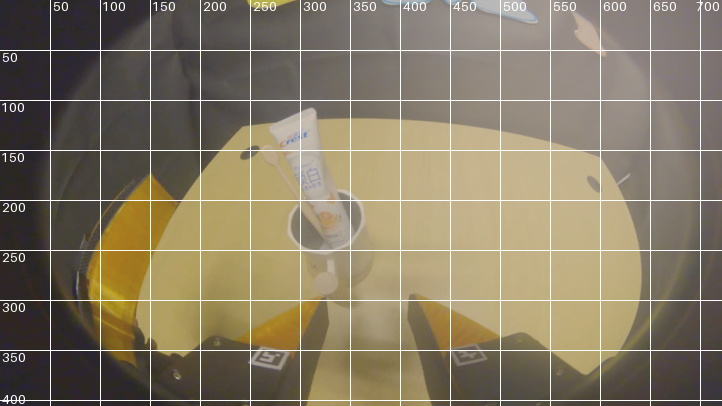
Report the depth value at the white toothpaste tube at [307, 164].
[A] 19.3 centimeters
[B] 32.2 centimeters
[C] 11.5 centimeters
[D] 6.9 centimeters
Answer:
A
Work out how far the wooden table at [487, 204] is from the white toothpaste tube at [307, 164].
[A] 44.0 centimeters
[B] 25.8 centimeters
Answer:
B
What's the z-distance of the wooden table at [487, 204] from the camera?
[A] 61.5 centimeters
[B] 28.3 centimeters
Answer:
B
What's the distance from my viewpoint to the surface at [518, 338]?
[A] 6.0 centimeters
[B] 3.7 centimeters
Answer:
A
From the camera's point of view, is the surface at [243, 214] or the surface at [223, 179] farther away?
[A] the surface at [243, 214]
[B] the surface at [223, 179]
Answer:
B
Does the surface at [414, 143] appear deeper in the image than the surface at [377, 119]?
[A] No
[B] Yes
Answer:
A
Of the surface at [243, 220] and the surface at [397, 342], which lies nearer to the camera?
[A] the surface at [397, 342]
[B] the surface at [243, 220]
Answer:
A
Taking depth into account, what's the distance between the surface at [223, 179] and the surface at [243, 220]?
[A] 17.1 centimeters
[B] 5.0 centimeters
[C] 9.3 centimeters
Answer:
A
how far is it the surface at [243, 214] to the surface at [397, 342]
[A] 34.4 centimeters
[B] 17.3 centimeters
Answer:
A
